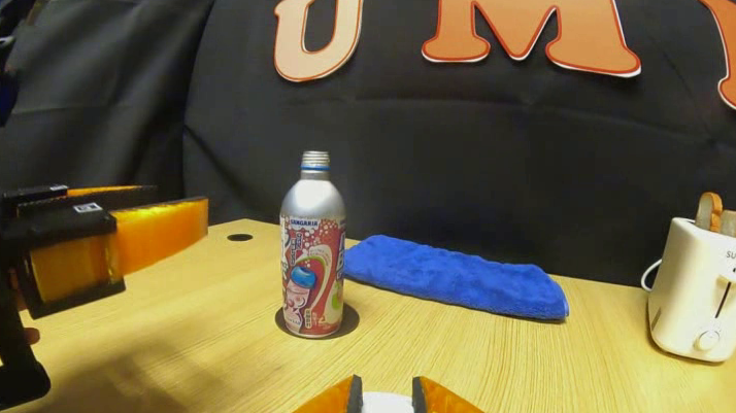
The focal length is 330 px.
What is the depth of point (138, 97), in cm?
64.8
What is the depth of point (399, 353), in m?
0.292
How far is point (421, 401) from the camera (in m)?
0.124
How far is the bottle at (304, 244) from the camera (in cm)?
28.7
